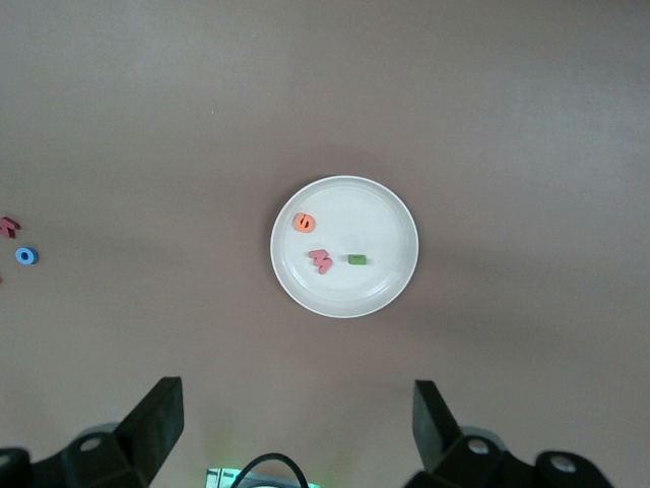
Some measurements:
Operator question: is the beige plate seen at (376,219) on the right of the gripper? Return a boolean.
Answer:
true
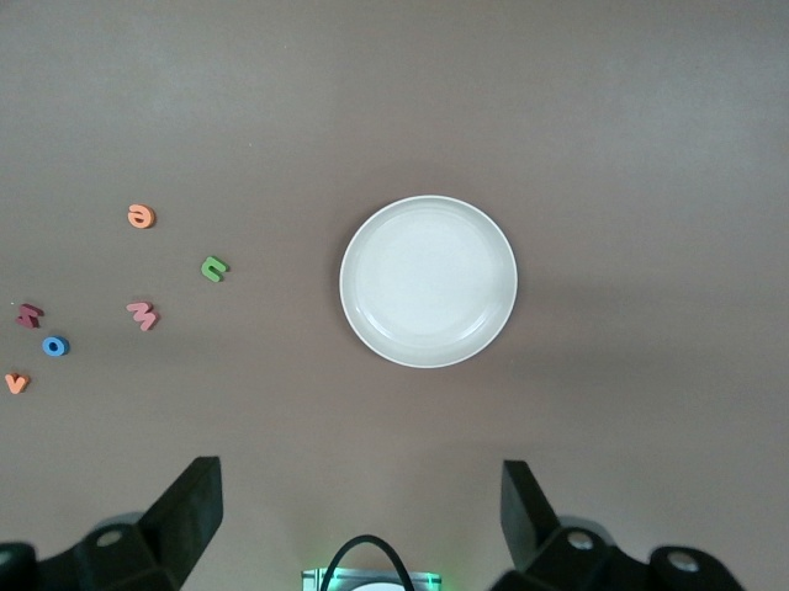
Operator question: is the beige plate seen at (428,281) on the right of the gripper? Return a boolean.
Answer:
true
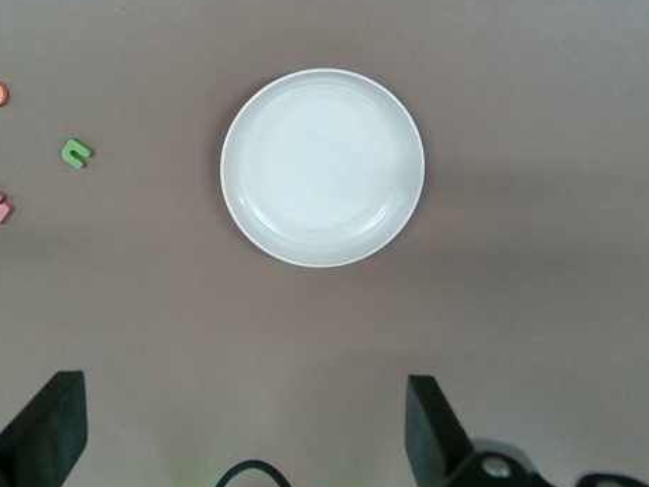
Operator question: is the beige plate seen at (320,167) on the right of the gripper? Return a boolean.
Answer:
true
